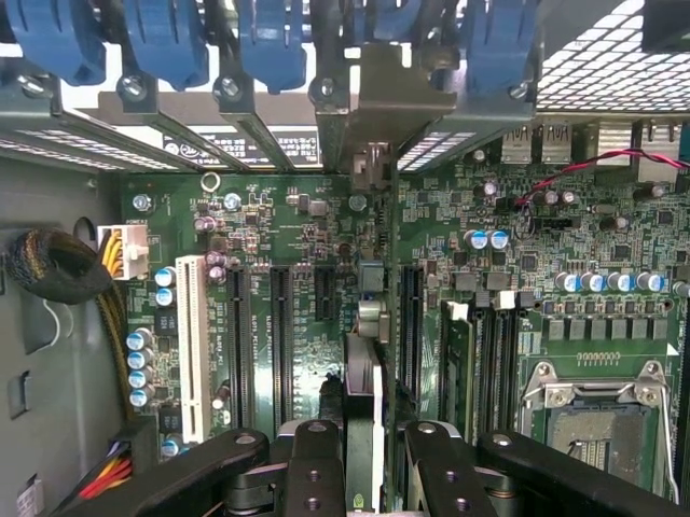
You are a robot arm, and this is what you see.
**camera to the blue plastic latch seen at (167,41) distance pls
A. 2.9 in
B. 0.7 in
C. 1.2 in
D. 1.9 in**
A. 2.9 in

